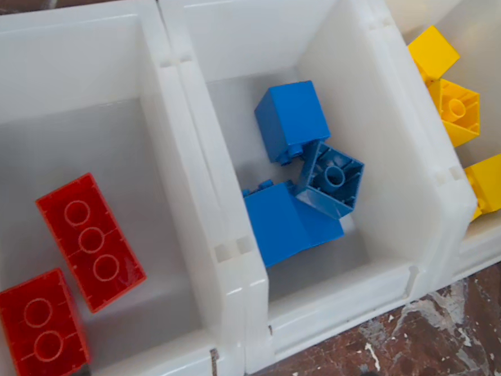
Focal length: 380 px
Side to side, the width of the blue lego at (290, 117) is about 0.042 metres.
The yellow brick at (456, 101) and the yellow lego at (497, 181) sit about 0.059 metres from each other.
